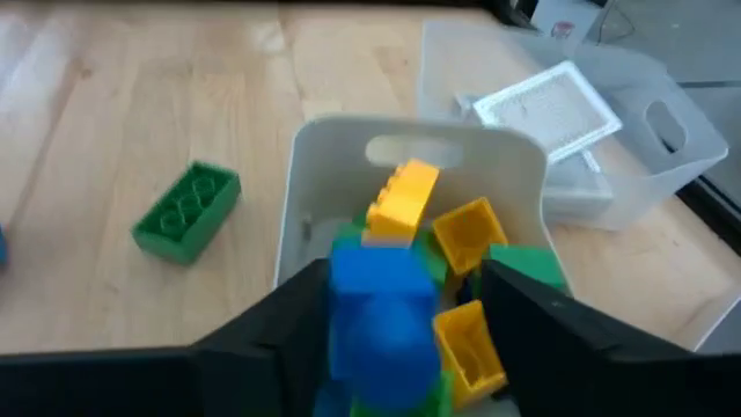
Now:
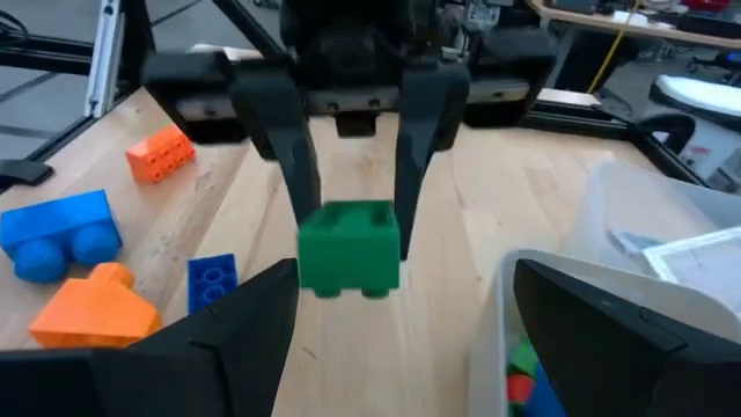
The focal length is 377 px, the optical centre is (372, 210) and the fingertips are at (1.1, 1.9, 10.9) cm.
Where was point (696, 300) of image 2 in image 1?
[507, 139]
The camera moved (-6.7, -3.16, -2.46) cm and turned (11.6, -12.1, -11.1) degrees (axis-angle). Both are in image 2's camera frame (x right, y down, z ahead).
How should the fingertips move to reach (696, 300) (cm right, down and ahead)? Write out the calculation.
In image 1: (507, 139)
Lens distortion: small
With the camera's turn undone = (507, 139) rotated by (-11.6, 12.1, 11.1) degrees = (608, 251)
Shift in x = 608 − 696 = -88 px
Pixels from centre = 608 − 372 = 236 px
Depth = (focal length × move right − pixels from centre × move ahead) ÷ shift = (377 × (-6.7) − 236 × (-2.46)) ÷ (-88) = (-2525.9 − (-580.56)) ÷ (-88) = -1945.34 ÷ (-88) = 22.1 cm
Right of the camera ≈ 19.2 cm
Down from the camera ≈ 5.4 cm
From the fingertips = (right, down, depth) − fingertips = (19.2, 5.4, 22.1) − (1.1, 1.9, 10.9) = (18.1, 3.5, 11.2) cm
Between the fingers? no
